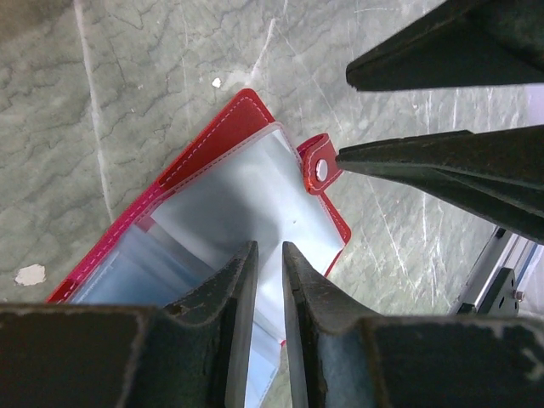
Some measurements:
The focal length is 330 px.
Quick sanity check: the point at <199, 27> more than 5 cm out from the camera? yes
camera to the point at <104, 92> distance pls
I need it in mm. 114 mm, roughly.
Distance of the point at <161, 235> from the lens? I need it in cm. Estimated at 12.7 cm.
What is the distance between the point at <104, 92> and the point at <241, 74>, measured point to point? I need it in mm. Approximately 59 mm.
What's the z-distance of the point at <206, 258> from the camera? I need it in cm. Around 13.8 cm.
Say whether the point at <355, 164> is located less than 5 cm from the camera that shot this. no
